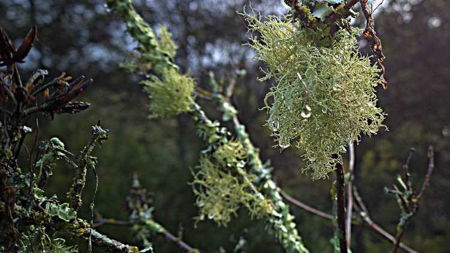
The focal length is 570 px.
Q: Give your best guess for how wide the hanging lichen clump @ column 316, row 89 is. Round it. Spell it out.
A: six centimetres
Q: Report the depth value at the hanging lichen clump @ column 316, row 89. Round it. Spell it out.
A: twenty-three centimetres
